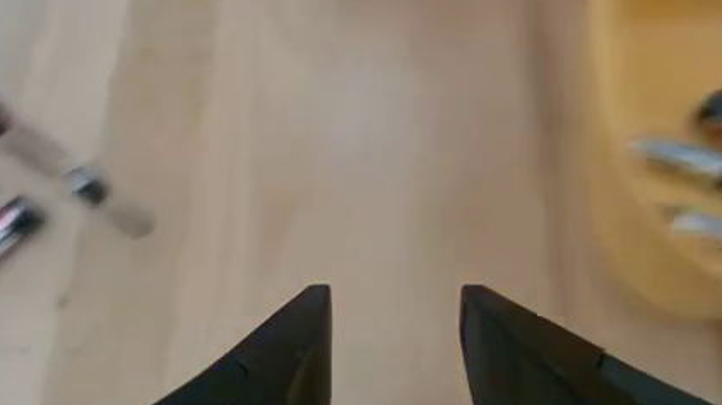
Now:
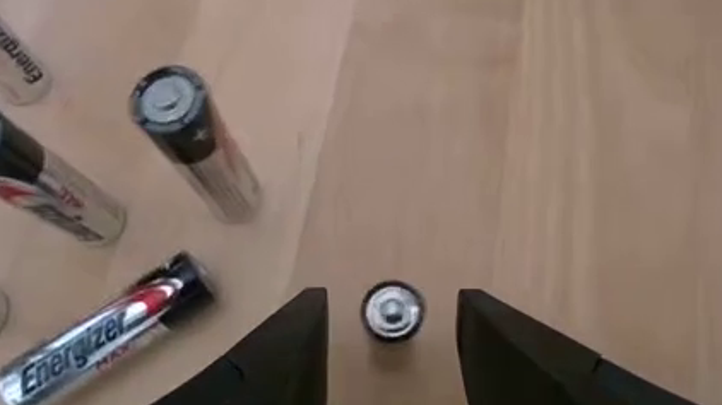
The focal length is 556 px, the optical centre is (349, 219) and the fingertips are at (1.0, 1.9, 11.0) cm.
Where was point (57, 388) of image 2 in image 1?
out of view
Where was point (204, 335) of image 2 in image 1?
[39, 244]
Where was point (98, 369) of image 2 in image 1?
out of view
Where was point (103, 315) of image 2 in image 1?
out of view
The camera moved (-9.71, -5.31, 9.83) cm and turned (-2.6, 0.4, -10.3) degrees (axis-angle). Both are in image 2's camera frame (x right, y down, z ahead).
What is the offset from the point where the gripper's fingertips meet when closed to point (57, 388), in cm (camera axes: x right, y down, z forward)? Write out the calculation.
Same point in image 1: out of view, so can't triangulate
Estimated depth ~ 12.3 cm
Right of the camera = (x - centre x) * depth / focal length = (57 - 349) * 12.3 / 556 = -6.5 cm
Down from the camera = (y - centre y) * depth / focal length = (388 - 219) * 12.3 / 556 = 3.7 cm
From the fingertips = (right, down, depth) - fingertips = (-6.5, 3.7, 12.3) - (1.0, 1.9, 11.0) = (-7.5, 1.8, 1.3) cm
Between the fingers? no
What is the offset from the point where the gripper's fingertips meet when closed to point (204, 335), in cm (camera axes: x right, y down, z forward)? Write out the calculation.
Same point in image 1: (39, 244)
Lens distortion: small
With the camera's turn undone = (39, 244) rotated by (2.6, -0.4, 10.3) degrees = (36, 162)
Shift in y = 162 - 335 = -173 px
Pixels from centre = 162 - 219 = -57 px
Depth = (focal length * move down - pixels from centre * move ahead) / shift = (556 * (-5.31) - (-57) * 9.83) / (-173) = (-2952.36 - (-560.31)) / (-173) = -2392.05 / (-173) = 13.8 cm
Right of the camera = (x - centre x) * depth / focal length = (204 - 349) * 13.8 / 556 = -3.6 cm
Down from the camera = (y - centre y) * depth / focal length = (335 - 219) * 13.8 / 556 = 2.9 cm
From the fingertips = (right, down, depth) - fingertips = (-3.6, 2.9, 13.8) - (1.0, 1.9, 11.0) = (-4.6, 1.0, 2.8) cm
Between the fingers? no
